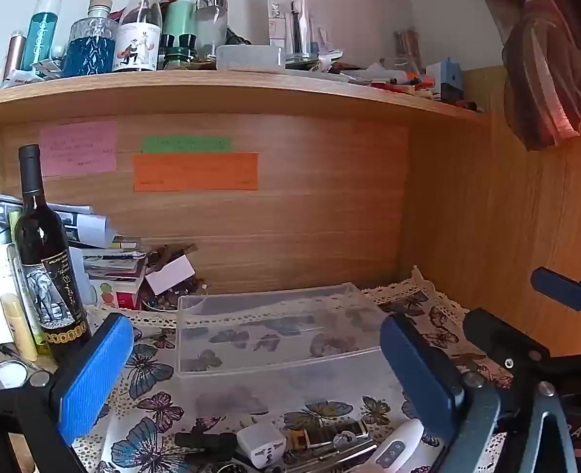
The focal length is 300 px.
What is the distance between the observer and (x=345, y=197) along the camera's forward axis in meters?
0.557

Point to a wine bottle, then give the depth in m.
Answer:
[46, 257], 0.244 m

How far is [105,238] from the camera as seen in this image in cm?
33.3

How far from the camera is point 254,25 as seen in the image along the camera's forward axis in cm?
42.9

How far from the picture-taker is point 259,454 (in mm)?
203

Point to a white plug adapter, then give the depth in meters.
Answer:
(262, 444), 0.204 meters

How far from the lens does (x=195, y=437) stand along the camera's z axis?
22.1 cm

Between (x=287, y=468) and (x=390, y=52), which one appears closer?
(x=287, y=468)

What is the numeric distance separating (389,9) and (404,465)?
778 mm

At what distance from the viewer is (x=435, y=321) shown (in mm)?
466

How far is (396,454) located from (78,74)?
48.6cm

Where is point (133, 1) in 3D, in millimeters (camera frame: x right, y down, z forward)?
(-166, -263, 217)

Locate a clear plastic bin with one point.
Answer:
(282,330)

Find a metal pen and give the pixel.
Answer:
(325,461)

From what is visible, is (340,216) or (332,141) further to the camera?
(340,216)

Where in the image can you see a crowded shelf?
(209, 92)

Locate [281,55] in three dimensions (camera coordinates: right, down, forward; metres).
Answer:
(-0.004, -0.161, 0.229)

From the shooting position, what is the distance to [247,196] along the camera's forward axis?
0.497m

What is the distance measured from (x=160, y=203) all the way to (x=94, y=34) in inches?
11.54

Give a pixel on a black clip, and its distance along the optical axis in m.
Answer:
[204,444], 0.217 m

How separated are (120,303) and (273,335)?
23.0cm

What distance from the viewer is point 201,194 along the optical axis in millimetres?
470

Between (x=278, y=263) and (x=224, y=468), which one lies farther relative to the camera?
(x=278, y=263)
